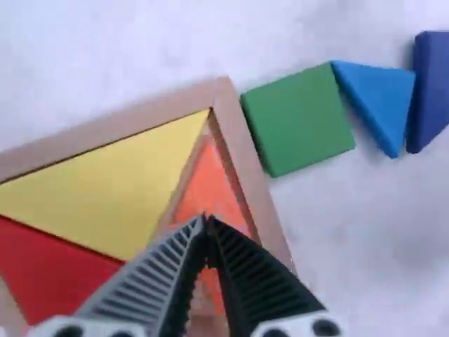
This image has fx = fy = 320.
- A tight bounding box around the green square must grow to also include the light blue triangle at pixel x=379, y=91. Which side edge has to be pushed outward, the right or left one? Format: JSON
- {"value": "right"}
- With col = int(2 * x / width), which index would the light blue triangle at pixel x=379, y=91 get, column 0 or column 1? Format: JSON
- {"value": "column 1"}
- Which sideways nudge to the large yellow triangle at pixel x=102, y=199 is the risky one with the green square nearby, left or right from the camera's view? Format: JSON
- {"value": "right"}
